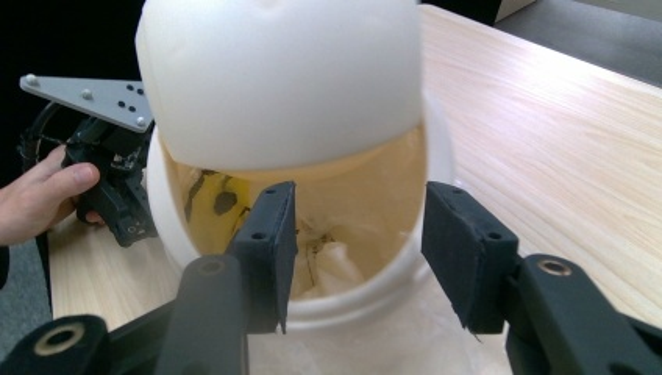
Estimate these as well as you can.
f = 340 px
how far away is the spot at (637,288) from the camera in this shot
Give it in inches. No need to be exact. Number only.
9
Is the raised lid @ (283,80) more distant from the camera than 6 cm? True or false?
true
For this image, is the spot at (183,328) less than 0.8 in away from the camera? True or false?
false
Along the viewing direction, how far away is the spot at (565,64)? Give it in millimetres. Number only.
405
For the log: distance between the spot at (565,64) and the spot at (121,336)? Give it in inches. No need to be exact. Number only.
20
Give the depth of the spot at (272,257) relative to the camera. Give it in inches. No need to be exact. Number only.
3
